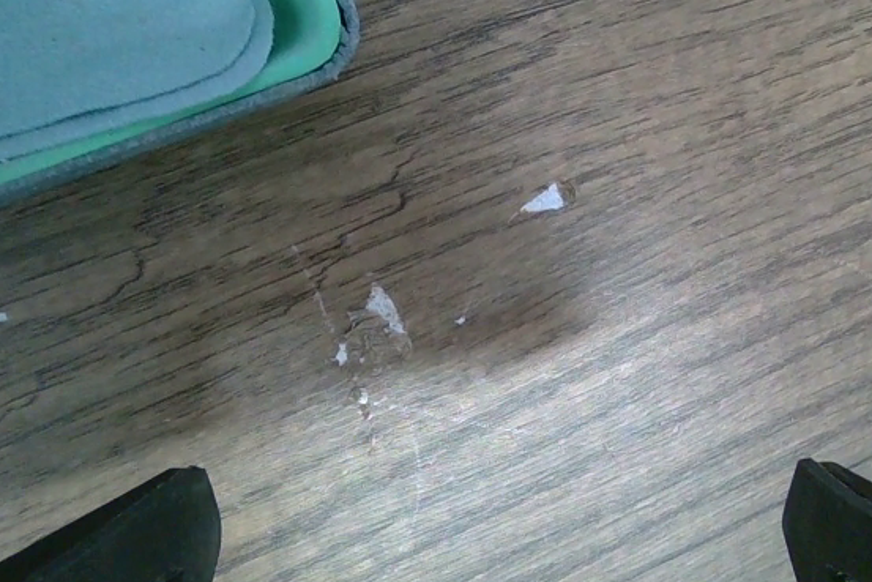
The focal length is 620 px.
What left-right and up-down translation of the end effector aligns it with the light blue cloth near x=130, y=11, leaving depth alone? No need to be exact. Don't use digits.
Five centimetres left and seven centimetres up.
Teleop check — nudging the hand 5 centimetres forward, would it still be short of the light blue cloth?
No.
